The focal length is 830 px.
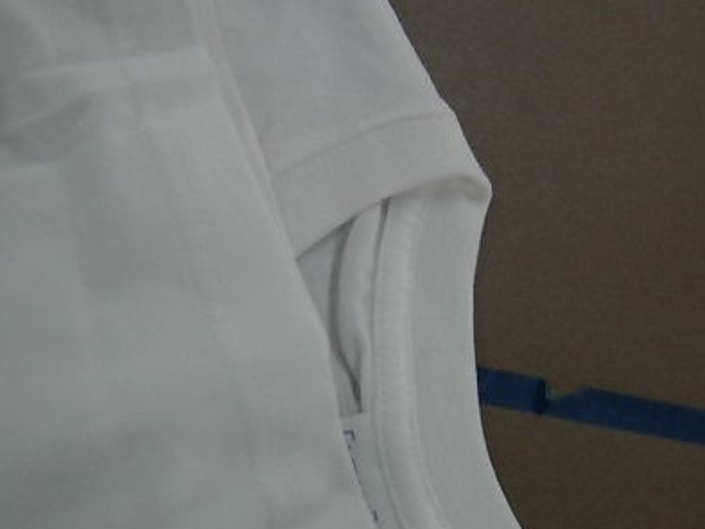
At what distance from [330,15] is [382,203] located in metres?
0.058

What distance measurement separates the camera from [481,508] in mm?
202

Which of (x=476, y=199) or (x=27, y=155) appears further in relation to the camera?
(x=476, y=199)

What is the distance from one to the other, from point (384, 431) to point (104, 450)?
0.066 meters

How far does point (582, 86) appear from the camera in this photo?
258 mm

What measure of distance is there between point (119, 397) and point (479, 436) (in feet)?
0.292

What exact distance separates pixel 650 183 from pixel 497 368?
0.079 m

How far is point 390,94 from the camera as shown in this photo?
234 millimetres

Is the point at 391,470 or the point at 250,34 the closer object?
the point at 391,470

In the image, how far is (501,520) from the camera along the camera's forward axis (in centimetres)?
20.2

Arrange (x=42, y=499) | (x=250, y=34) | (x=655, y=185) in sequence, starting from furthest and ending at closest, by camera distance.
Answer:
(x=655, y=185), (x=250, y=34), (x=42, y=499)

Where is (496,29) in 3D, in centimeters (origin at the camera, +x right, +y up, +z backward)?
(4.3, 7.0, -25.6)

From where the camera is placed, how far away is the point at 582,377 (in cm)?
22.5

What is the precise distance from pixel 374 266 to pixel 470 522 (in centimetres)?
6.8

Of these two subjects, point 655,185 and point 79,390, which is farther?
point 655,185

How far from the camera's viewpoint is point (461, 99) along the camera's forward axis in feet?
0.801

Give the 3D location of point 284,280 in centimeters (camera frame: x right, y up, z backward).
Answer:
(-1.7, -0.4, -20.4)

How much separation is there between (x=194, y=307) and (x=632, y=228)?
5.12 inches

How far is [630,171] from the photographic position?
253 millimetres

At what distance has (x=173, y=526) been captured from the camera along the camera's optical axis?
0.177 meters

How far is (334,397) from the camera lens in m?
0.196

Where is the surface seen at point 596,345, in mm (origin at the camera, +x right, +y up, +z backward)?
(67, -22, -230)

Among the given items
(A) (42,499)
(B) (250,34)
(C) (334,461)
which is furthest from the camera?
(B) (250,34)
